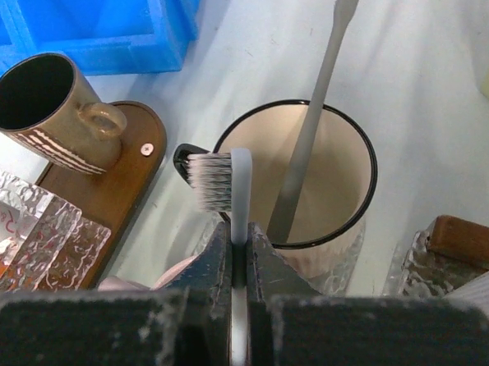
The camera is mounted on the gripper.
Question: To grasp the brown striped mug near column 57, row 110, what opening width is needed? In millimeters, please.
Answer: about 63mm

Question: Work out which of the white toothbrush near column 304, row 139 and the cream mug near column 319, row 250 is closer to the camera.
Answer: the cream mug

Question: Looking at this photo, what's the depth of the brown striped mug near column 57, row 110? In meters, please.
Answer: about 0.222m

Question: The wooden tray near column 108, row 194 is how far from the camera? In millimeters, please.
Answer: about 292mm

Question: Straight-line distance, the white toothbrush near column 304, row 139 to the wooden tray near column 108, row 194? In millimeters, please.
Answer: about 172mm

